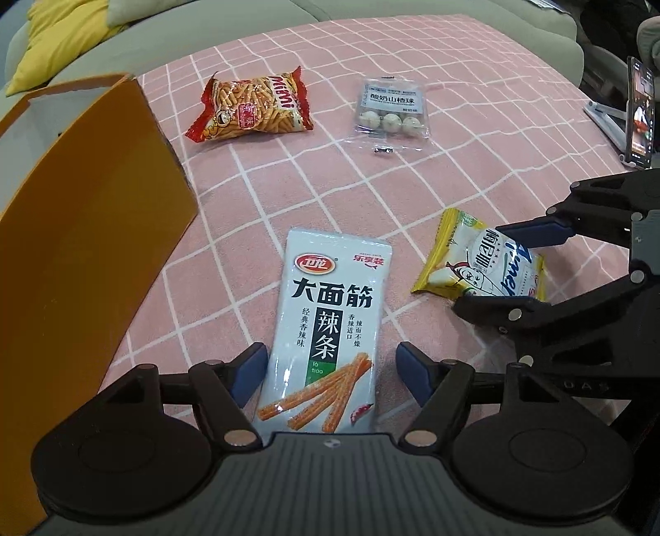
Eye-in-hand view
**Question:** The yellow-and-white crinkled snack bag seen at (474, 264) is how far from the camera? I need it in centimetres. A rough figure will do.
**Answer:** 16 centimetres

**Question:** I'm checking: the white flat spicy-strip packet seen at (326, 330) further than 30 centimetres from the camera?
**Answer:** nope

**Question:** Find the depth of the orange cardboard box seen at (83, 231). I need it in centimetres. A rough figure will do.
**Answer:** 11 centimetres

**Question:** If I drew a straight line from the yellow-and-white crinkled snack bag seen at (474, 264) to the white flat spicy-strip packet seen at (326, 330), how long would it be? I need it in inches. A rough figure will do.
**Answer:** 4 inches

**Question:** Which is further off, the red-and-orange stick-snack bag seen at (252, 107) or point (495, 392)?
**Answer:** the red-and-orange stick-snack bag seen at (252, 107)

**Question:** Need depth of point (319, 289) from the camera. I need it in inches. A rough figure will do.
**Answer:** 7 inches

